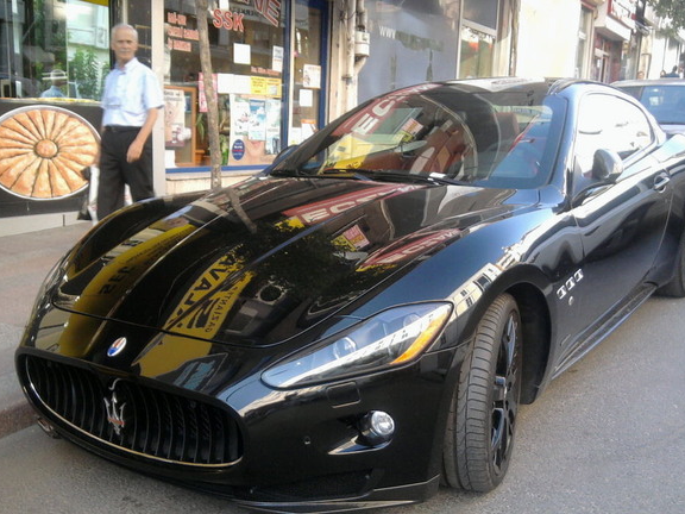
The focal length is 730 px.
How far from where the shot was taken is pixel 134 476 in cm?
282

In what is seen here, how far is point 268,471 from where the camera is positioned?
216cm

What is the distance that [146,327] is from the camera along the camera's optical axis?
2.39 meters

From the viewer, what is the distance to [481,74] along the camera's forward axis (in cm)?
1586

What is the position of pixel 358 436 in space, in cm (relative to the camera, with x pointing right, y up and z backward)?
(5, -54, -219)

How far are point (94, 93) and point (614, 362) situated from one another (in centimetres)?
551

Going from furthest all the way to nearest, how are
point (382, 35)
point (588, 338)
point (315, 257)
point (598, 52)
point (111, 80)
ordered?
point (598, 52) > point (382, 35) > point (111, 80) > point (588, 338) > point (315, 257)

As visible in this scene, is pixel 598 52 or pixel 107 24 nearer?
pixel 107 24

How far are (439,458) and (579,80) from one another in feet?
8.46

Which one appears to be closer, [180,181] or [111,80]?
[111,80]

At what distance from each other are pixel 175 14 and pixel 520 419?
634 cm

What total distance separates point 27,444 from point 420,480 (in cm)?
185

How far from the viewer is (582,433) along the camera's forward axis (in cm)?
325

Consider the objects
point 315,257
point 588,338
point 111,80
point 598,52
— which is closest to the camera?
point 315,257

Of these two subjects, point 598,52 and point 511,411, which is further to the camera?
point 598,52

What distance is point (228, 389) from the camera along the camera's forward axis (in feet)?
6.98

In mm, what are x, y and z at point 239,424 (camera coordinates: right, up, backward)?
(-299, -486, -2114)

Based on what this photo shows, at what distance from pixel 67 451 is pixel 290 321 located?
4.59 ft

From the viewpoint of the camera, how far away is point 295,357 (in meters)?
2.17

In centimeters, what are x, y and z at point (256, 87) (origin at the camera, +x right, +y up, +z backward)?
(-111, 218, -936)

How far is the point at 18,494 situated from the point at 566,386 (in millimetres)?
2622

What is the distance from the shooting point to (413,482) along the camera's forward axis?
2272 mm

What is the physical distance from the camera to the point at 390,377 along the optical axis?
7.18 feet
